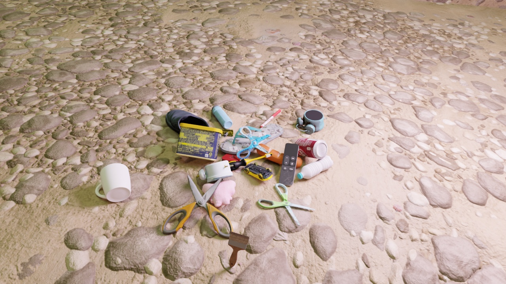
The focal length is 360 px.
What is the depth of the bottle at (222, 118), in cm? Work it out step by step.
Edge pixels: (214, 106), (230, 127)
True span ≈ 10.4 cm
Span in the image = sqrt((230 - 214)^2 + (127 - 106)^2) = 26 px
Depth = focal length * true span / span in the image = 360 * 10.4 / 26 = 144.0 cm
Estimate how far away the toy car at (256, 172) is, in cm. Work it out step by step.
Edge pixels: (244, 166), (272, 177)
True span ≈ 9.5 cm
Span in the image = sqrt((272 - 244)^2 + (177 - 166)^2) = 30 px
Depth = focal length * true span / span in the image = 360 * 9.5 / 30 = 114.0 cm
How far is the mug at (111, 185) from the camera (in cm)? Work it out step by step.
Edge pixels: (113, 163), (113, 202)
True span ≈ 11.5 cm
Span in the image = 202 - 163 = 39 px
Depth = focal length * true span / span in the image = 360 * 11.5 / 39 = 106.2 cm
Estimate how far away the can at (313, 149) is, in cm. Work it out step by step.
Edge pixels: (294, 143), (327, 146)
True span ≈ 11.0 cm
Span in the image = sqrt((327 - 294)^2 + (146 - 143)^2) = 33 px
Depth = focal length * true span / span in the image = 360 * 11.0 / 33 = 120.0 cm
